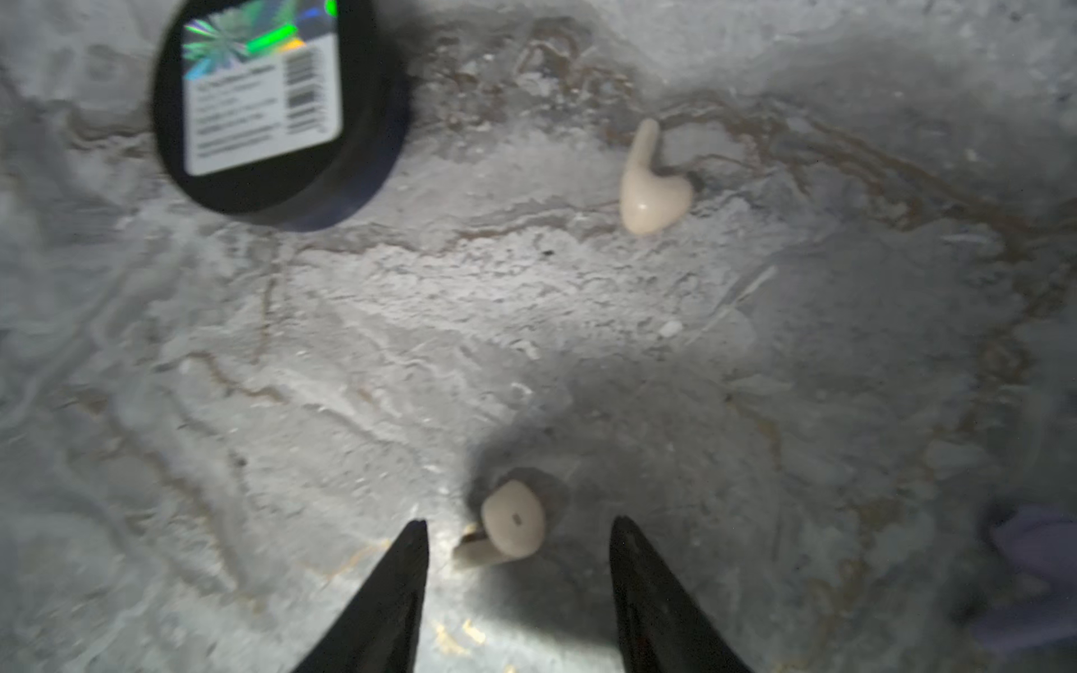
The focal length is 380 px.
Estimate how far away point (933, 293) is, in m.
0.094
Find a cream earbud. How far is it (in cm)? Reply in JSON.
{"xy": [514, 517], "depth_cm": 10.0}
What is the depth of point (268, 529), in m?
0.126
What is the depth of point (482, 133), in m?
0.121
